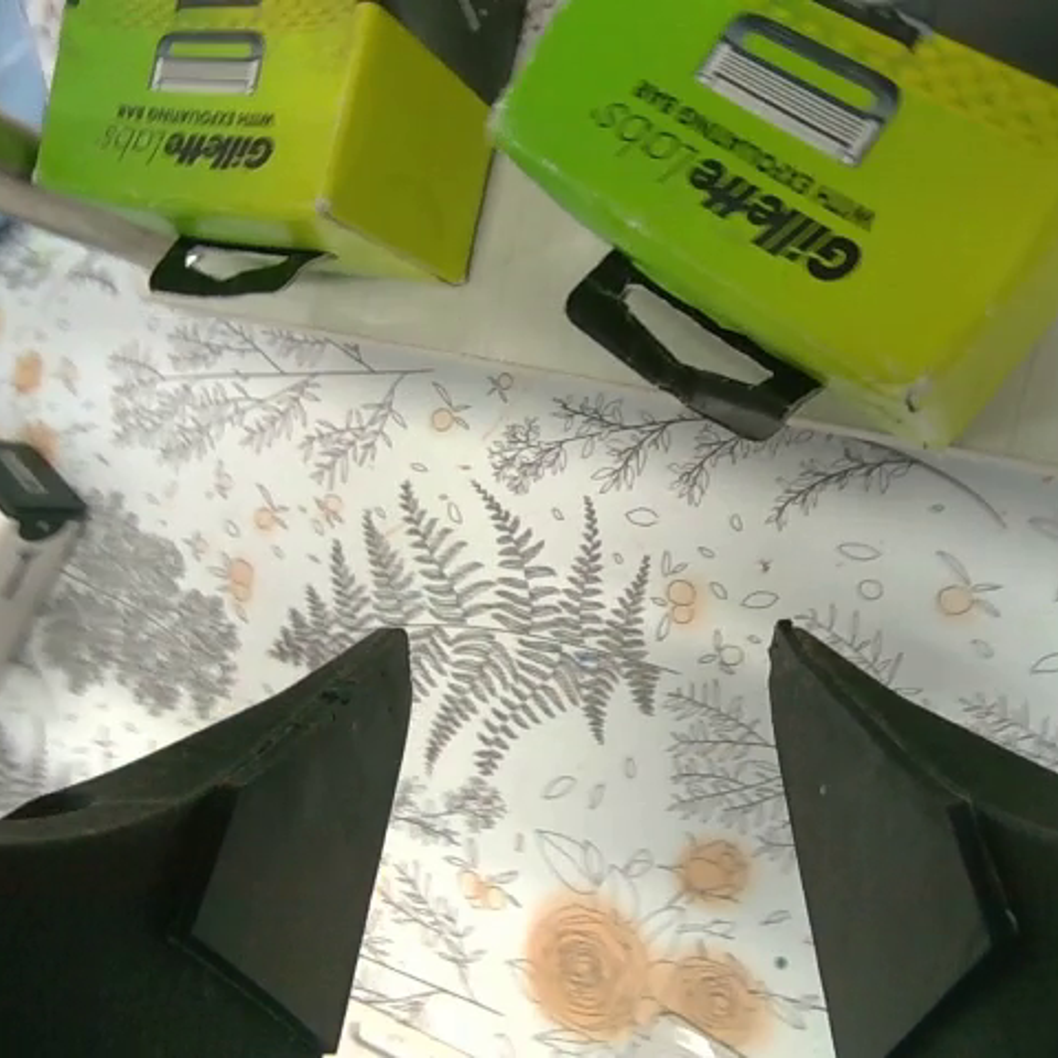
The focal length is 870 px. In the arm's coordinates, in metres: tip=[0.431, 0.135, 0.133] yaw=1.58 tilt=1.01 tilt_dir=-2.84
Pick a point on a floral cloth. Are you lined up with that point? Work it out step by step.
Floral cloth: at (589, 560)
Going straight down, the gripper lands at: (762, 632)
Offset right in the picture ≈ -0.056 m
Offset up in the picture ≈ 0.022 m
Picture right, in the arm's axes = (cos(yaw), sin(yaw)) = (cos(1.58), sin(1.58)) = (-0.009, 1.000)
Picture up, in the arm's axes = (-sin(yaw), cos(yaw)) = (-1.000, -0.009)
Move = offset right * picture right + offset up * picture up = -0.056 * (-0.009, 1.000) + 0.022 * (-1.000, -0.009) = (-0.021, -0.056) m
Goal = tip + move = (0.431, 0.135) + (-0.021, -0.056) = (0.410, 0.079) m
Length of the move = sqrt((-0.021)^2 + (-0.056)^2) = 0.060 m
Lined up (within 0.02 m)? 0.060 >= 0.02, so no
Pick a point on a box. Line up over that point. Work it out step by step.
Box: at (869, 192)
Going straight down, the gripper lands at: (762, 632)
Offset right in the picture ≈ 0.049 m
Offset up in the picture ≈ 0.072 m
Picture right, in the arm's axes = (cos(yaw), sin(yaw)) = (cos(1.58), sin(1.58)) = (-0.009, 1.000)
Picture up, in the arm's axes = (-sin(yaw), cos(yaw)) = (-1.000, -0.009)
Move = offset right * picture right + offset up * picture up = 0.049 * (-0.009, 1.000) + 0.072 * (-1.000, -0.009) = (-0.072, 0.048) m
Goal = tip + move = (0.431, 0.135) + (-0.072, 0.048) = (0.359, 0.183) m
Length of the move = sqrt((-0.072)^2 + 0.048^2) = 0.087 m
Lined up to begin with (within 0.02 m)? 0.087 >= 0.02, so no
